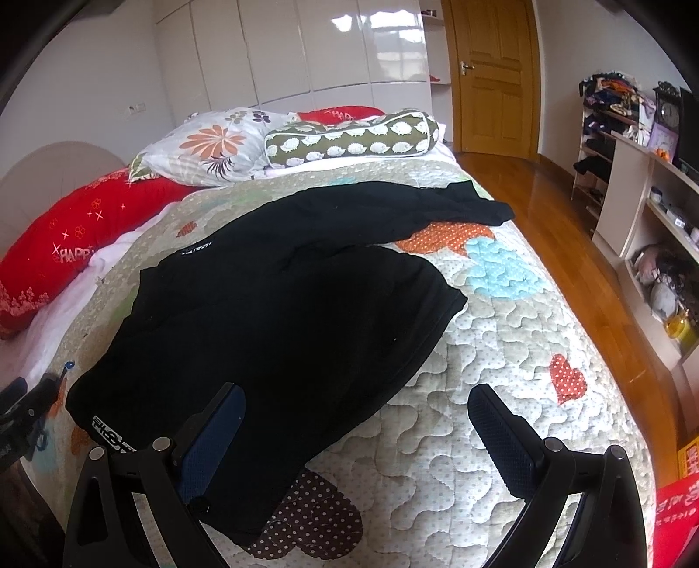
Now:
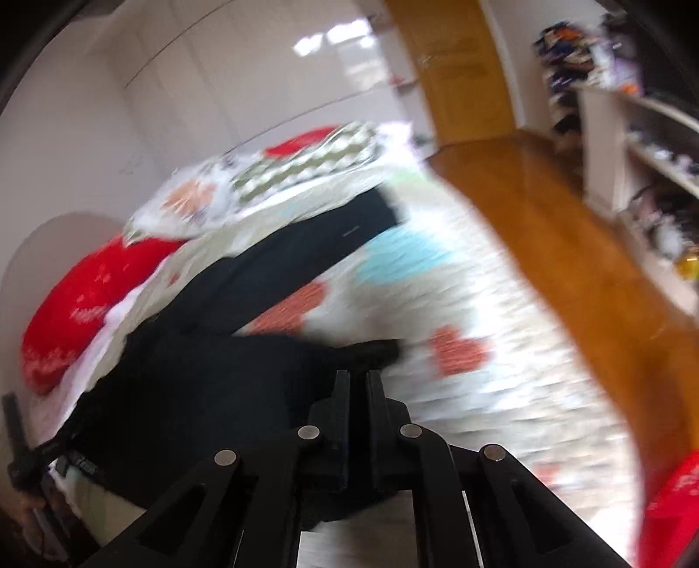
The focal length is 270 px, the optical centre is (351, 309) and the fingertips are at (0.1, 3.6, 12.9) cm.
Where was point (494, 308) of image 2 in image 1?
[579, 342]
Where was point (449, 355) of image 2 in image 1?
[563, 382]
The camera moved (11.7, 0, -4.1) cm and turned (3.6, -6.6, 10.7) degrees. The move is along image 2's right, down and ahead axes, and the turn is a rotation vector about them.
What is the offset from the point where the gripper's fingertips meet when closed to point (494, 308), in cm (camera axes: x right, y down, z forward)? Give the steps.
Same point in image 1: (579, 342)
Lens distortion: too large to triangulate
Estimated depth ≈ 19.3 cm
Right of the camera ≈ 11.4 cm
Down from the camera ≈ -0.1 cm
Offset = (right, down, depth) − fingertips = (11.4, -0.1, 19.3) − (0.1, 3.6, 12.9) = (11.3, -3.7, 6.4) cm
Would closing now pinch that exact spot? no
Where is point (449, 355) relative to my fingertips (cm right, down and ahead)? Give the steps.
Same point in image 1: (563, 382)
Lens distortion: too large to triangulate
Estimated depth ≈ 16.7 cm
Right of the camera ≈ 6.4 cm
Down from the camera ≈ 3.0 cm
Offset = (right, down, depth) − fingertips = (6.4, 3.0, 16.7) − (0.1, 3.6, 12.9) = (6.3, -0.6, 3.8) cm
Would closing now pinch that exact spot? no
